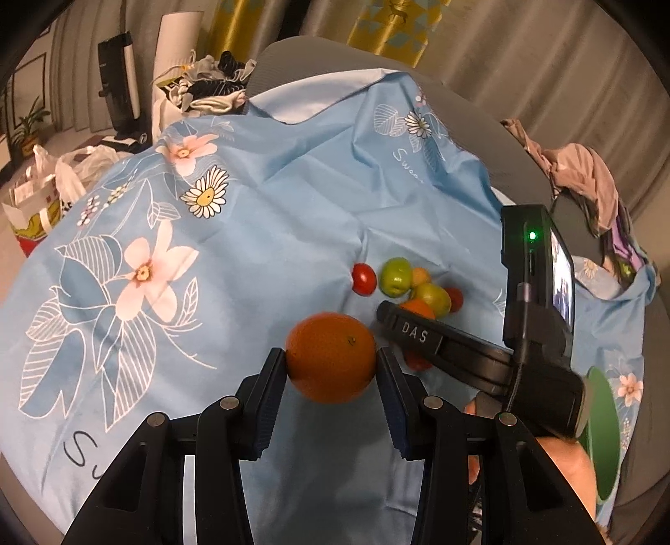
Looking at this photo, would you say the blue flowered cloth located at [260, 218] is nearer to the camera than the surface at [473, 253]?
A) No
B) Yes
B
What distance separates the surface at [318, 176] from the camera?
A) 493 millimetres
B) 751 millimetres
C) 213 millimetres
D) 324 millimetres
D
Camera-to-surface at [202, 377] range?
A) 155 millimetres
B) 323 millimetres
A
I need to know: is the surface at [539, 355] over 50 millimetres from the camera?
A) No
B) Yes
B
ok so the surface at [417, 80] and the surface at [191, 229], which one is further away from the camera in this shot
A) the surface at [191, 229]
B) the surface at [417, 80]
B
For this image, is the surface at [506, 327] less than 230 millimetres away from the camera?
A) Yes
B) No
A
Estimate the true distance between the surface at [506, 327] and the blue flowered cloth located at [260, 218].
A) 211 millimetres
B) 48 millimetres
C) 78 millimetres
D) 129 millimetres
A
